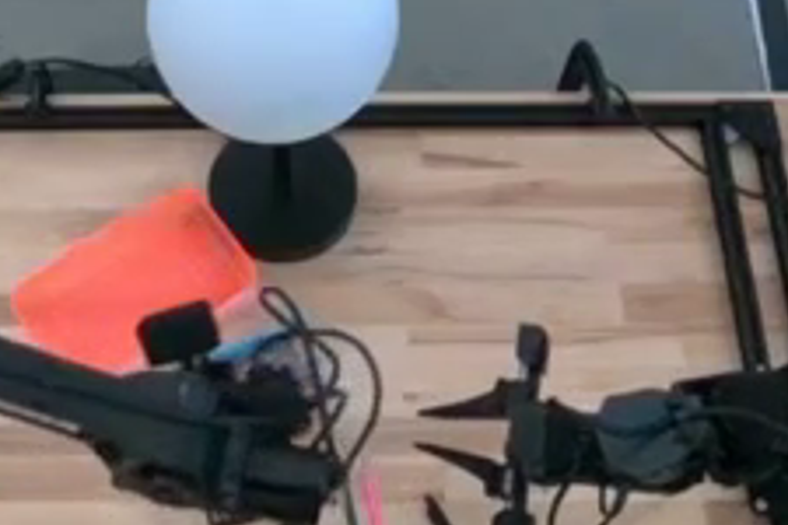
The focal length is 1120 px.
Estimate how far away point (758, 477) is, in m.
0.817
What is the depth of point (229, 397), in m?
0.759
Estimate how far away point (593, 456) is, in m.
0.845
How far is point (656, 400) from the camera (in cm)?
77.5
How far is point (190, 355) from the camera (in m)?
0.874
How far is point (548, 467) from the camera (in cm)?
81.1
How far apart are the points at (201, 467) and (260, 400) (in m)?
0.145
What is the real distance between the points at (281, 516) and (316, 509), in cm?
2.6
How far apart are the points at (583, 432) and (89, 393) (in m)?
0.384
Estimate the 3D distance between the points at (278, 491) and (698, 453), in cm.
30.6
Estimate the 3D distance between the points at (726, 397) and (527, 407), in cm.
15.0
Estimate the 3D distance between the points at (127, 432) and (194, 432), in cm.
4.3
